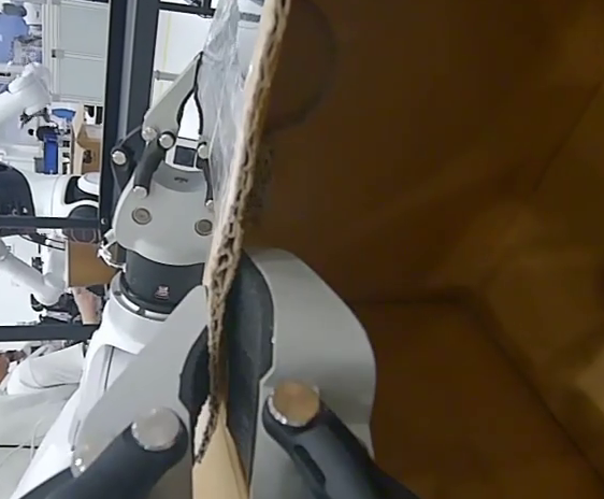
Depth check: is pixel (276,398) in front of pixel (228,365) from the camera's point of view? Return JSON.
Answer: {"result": true}
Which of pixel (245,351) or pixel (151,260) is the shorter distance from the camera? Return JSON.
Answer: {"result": "pixel (245,351)"}
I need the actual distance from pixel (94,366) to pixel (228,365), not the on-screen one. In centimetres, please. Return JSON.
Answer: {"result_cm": 28.3}
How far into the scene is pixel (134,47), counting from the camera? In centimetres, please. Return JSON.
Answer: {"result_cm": 55.5}
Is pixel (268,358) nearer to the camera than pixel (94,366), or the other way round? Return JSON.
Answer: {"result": "pixel (268,358)"}
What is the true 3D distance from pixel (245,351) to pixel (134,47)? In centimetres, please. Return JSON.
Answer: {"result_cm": 54.3}
